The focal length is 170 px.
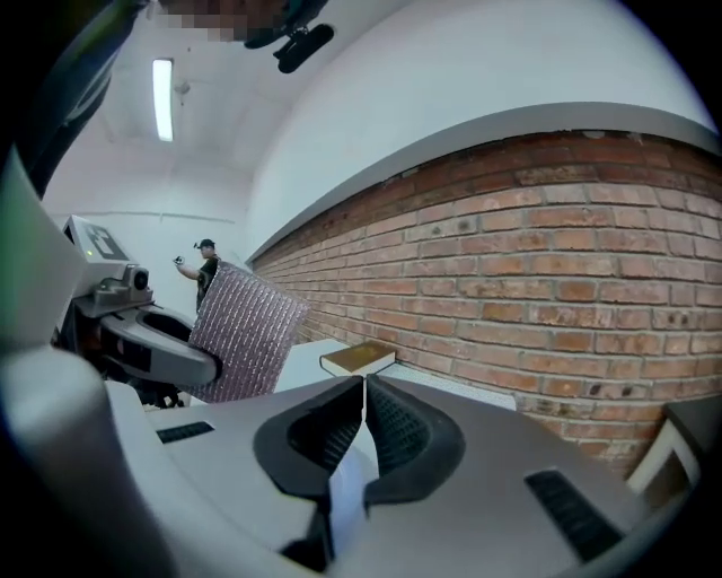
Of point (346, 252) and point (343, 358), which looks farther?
point (346, 252)

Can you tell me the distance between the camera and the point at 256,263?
234.5cm

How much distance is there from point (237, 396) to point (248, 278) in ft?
0.342

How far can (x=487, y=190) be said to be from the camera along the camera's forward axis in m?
0.390

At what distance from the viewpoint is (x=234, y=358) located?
117 mm

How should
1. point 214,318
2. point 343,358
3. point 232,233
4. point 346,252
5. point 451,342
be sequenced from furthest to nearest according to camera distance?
point 232,233
point 346,252
point 343,358
point 451,342
point 214,318

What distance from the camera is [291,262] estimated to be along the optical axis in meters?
1.308

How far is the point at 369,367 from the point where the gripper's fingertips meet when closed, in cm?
42.9

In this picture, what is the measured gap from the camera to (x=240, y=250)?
8.643 ft

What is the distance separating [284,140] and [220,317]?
2.113m

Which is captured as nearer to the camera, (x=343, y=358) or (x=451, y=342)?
(x=451, y=342)

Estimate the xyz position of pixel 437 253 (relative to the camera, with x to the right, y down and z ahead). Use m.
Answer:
(0.225, -0.113, 0.508)

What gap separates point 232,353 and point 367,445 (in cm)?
28.0

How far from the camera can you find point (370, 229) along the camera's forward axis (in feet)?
2.327

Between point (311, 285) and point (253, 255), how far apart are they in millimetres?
1560

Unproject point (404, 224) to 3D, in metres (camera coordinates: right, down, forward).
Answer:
(0.142, -0.238, 0.592)

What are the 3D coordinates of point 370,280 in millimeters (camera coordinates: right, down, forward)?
(21, -36, 703)

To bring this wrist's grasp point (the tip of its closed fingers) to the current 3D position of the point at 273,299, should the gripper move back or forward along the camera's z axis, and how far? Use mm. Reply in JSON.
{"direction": "forward", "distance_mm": 31}

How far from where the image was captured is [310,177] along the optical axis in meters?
0.828

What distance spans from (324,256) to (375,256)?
15.46 inches

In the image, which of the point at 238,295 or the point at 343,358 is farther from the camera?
the point at 343,358

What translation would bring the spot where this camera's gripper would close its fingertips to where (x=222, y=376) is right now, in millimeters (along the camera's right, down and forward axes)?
(-112, 20, 2)

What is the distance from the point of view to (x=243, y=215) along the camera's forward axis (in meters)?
2.606

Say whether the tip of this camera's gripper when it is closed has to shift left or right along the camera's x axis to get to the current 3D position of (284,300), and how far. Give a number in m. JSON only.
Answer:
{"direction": "left", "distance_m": 0.064}

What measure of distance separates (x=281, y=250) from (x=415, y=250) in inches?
53.80

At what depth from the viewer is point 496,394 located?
0.342 metres

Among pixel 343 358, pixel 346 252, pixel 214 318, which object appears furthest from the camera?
pixel 346 252
